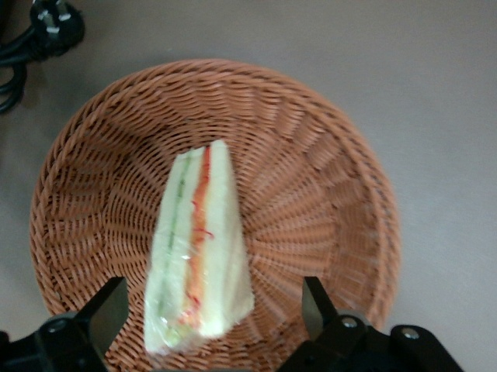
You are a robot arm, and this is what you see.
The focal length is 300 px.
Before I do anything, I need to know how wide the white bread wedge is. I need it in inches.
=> 2.6 in
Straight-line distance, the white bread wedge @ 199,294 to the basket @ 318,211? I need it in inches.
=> 5.2 in
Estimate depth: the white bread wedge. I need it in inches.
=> 6.9 in
